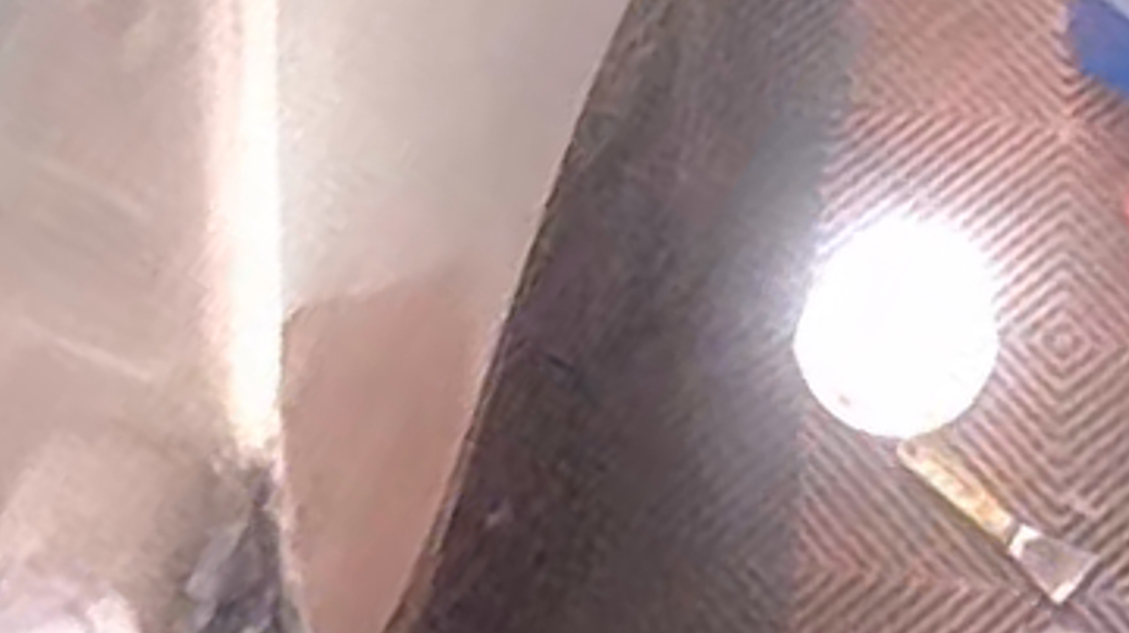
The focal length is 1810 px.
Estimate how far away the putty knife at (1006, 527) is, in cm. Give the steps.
Edges: (905, 439), (1075, 598)
True span across the view ≈ 18.2 cm
Span in the image = sqrt((1075 - 905)^2 + (598 - 439)^2) = 233 px
Depth = focal length * true span / span in the image = 1810 * 18.2 / 233 = 141.4 cm
